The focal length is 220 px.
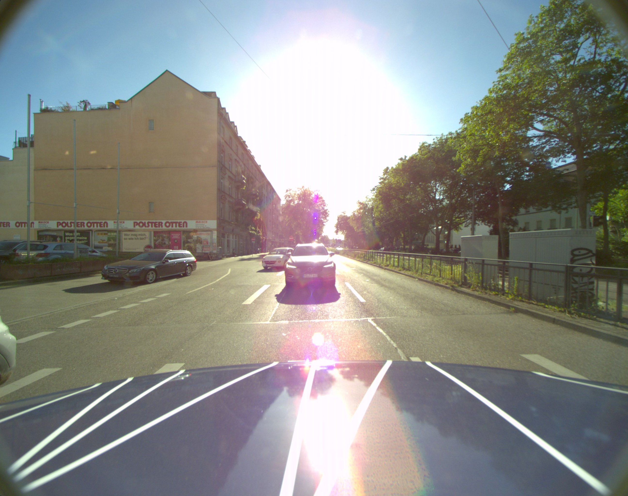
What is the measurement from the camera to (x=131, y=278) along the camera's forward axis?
30.5 feet

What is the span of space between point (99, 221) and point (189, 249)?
1227 centimetres

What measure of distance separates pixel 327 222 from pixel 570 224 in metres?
48.6

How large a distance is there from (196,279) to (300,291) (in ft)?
23.6

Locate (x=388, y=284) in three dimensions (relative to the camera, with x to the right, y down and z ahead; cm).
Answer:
(306, 140, 914)

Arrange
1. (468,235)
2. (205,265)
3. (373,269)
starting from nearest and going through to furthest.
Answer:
(373,269) < (205,265) < (468,235)

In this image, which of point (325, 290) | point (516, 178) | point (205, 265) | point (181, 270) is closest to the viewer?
point (325, 290)

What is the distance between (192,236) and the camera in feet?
86.8

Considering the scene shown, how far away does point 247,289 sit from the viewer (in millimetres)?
8823

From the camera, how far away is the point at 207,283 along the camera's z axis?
10510 mm

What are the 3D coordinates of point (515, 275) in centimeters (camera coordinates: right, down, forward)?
(507, 64, 560)

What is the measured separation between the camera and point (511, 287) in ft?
19.0

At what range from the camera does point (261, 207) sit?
4777 cm

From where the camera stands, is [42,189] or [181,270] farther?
[42,189]

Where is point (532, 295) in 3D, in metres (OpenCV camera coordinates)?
(5.08, 1.05, 5.16)

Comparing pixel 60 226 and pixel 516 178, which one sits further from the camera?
pixel 60 226

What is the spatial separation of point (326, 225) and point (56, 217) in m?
54.5

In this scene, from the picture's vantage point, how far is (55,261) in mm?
10278

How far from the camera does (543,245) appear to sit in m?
5.01

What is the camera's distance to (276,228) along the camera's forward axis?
67.6m

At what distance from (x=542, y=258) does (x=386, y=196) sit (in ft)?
124

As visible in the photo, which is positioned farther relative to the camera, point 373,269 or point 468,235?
point 468,235

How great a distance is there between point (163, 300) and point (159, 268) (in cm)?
425
